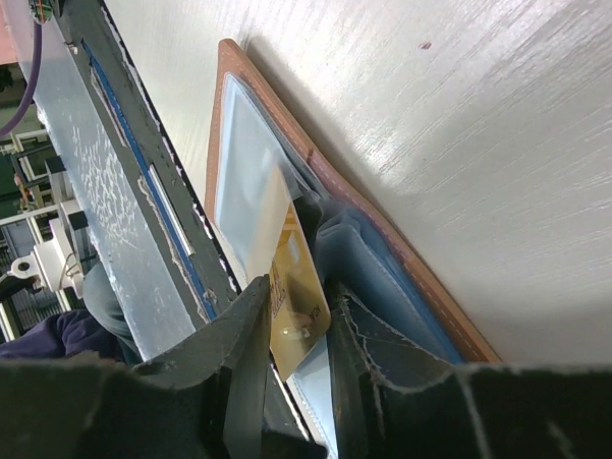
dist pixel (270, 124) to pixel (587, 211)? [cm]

Somewhere around 9.3 centimeters.

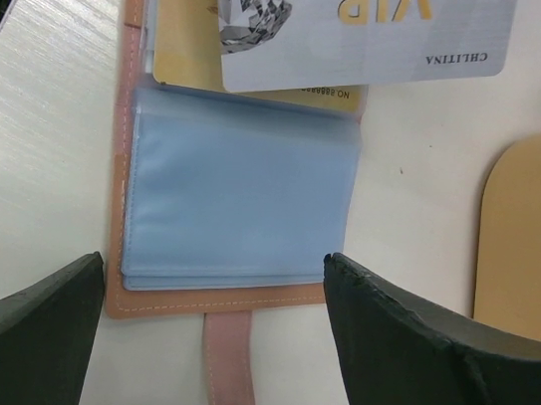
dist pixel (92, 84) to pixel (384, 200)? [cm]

Somewhere around 13.9 centimeters.

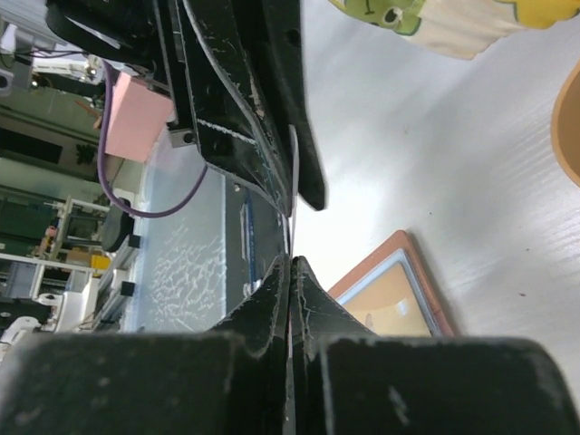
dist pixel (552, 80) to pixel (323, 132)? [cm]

Somewhere around 19.5 centimeters.

